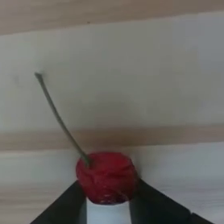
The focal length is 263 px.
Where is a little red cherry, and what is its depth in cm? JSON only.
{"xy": [105, 177], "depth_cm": 8.6}
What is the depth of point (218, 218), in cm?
10.4
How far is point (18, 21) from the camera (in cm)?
7.6
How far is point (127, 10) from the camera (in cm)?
7.2
